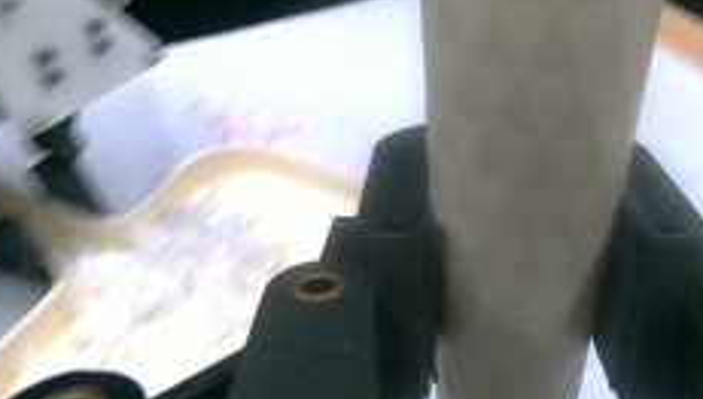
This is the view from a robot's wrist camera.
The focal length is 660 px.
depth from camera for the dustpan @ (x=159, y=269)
31.1 cm
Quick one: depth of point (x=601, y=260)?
8.0 cm
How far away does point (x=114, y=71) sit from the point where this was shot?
22.7 cm
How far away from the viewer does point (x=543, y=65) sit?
6.2 cm
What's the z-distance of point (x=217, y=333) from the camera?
28.5 cm
